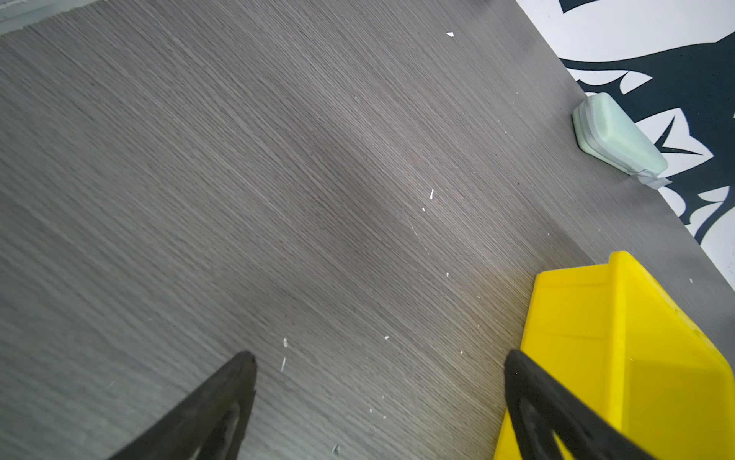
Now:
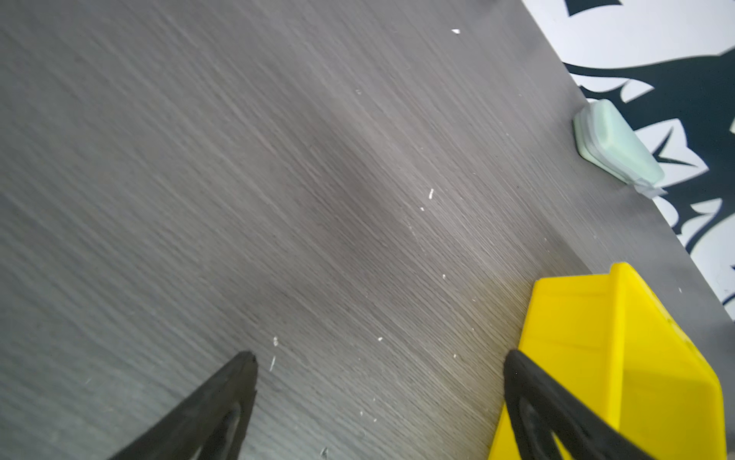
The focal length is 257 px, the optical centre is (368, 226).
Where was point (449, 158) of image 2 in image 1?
[448, 158]
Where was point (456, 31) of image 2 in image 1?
[451, 34]
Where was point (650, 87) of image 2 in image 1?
[649, 78]
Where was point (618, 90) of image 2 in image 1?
[616, 82]
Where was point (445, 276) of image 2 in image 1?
[448, 274]
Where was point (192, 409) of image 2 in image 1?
on the gripper
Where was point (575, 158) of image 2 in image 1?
[576, 153]
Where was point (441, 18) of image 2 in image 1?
[435, 23]
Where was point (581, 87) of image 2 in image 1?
[579, 82]
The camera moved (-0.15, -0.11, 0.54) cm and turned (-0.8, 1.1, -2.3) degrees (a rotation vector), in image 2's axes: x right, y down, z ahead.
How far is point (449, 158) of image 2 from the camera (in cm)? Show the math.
Match in image 1: (448, 158)
Lens distortion: small
Corrected for the turn = (448, 158) rotated by (0.8, -1.1, 2.3) degrees = (446, 158)
Shift in x = 446 - 449 = -3 px, too small to triangulate
Depth by eye ≈ 24.5 cm
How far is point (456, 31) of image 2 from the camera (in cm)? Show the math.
Match in image 1: (451, 34)
Lens distortion: small, but non-square pixels can throw off triangulation
Depth by eye ≈ 29.8 cm
